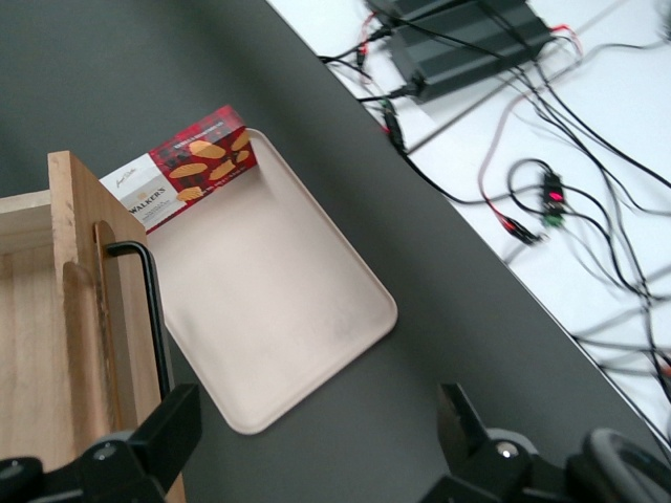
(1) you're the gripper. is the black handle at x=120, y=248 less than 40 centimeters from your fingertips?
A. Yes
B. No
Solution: A. Yes
